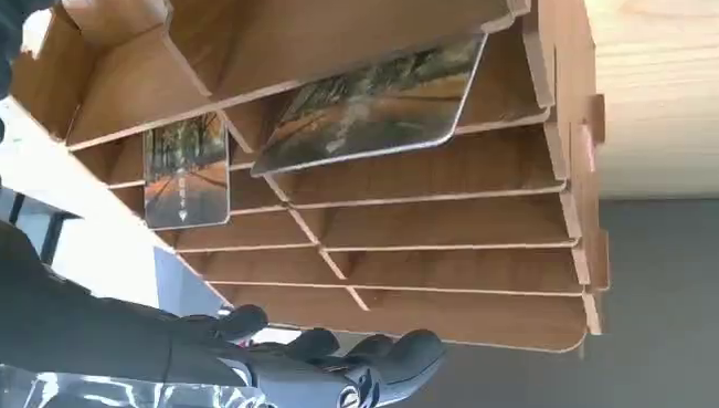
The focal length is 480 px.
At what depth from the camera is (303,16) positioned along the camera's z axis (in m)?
0.15

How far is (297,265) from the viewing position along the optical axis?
0.772 feet

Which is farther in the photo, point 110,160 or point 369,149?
point 110,160

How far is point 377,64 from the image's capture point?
12.8 centimetres

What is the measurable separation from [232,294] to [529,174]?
185mm

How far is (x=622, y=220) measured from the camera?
1.197 ft

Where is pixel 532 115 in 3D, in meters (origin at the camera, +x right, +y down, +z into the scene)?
(0.044, -0.022, 0.126)

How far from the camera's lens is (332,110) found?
12.1cm

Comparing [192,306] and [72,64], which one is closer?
[72,64]

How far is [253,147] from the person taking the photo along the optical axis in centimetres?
17.1

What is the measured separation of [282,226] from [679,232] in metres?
0.29

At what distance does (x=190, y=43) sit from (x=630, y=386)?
0.30m

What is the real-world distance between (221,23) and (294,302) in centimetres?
14.6

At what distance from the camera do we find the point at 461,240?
17.1 centimetres

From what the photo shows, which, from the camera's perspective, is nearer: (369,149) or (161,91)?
(369,149)

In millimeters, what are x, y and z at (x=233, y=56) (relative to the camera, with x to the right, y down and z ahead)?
(-43, -49, 160)

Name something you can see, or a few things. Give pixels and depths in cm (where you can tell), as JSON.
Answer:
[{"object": "smaller card", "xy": [184, 169], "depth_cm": 18.9}, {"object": "larger card", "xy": [373, 102]}]

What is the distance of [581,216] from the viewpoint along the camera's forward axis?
155 millimetres
